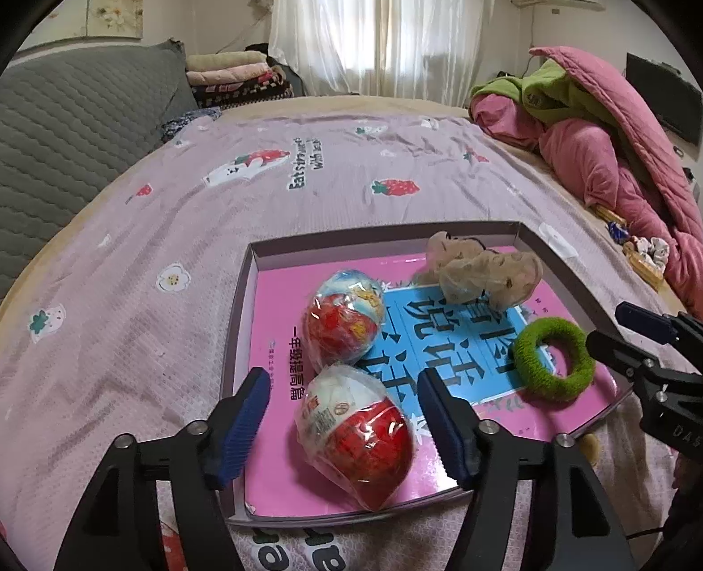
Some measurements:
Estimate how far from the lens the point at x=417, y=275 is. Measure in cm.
25.0 cm.
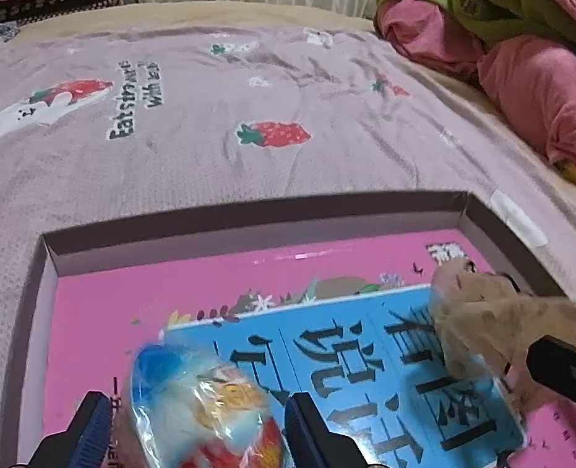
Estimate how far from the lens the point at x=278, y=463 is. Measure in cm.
8.6 cm.
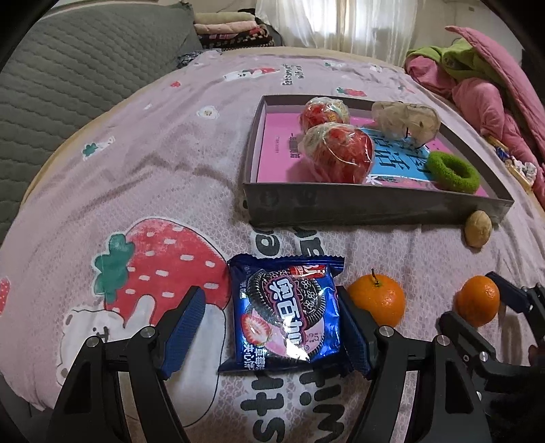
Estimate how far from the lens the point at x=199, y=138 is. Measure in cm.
23.3 cm.
